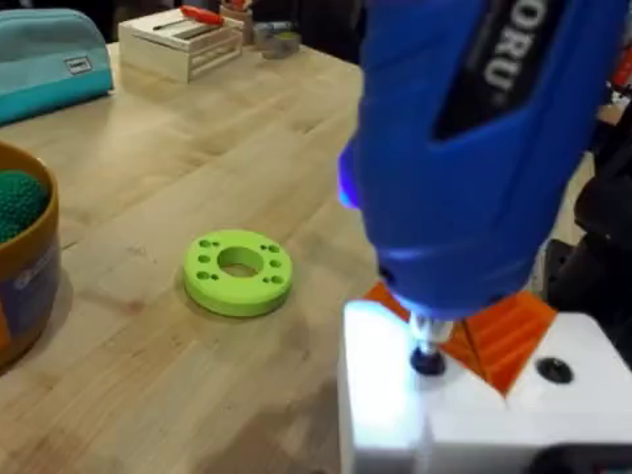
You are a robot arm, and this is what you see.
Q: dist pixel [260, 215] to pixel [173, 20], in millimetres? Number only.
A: 410
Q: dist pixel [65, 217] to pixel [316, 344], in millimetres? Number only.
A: 240
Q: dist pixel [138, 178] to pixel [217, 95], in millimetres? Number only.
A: 236
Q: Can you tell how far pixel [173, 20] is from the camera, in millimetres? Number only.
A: 709
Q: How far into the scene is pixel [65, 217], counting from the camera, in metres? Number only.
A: 0.411
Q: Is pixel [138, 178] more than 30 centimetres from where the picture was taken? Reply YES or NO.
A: YES.
